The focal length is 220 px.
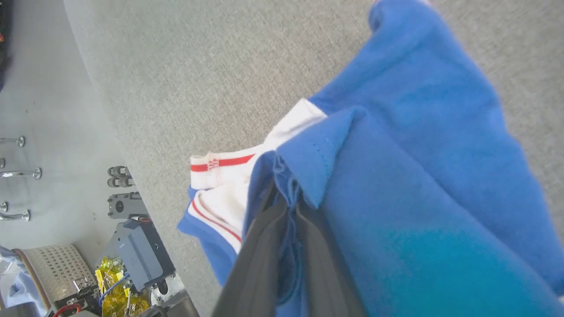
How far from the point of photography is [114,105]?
0.616ft

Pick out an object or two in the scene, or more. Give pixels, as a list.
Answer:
- garment [396,175]

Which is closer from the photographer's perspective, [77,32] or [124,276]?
[77,32]

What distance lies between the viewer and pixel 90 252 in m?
0.963

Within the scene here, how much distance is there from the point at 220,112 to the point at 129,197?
54.8cm

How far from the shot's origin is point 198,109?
0.149 m

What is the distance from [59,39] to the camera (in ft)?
3.282

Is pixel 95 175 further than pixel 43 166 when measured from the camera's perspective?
No

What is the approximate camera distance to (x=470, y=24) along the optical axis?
0.097 m

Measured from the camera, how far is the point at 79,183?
100.2cm

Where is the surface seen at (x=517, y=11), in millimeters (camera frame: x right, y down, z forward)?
(107, -66, 91)

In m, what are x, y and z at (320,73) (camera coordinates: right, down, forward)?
(0.021, -0.046, 0.118)

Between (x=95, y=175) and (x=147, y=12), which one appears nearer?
(x=147, y=12)

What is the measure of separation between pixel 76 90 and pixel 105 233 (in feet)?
2.232

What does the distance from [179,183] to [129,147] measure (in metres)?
0.063

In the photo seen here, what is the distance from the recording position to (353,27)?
0.114 meters

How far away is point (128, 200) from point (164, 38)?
52.0cm

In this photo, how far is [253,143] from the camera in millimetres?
133
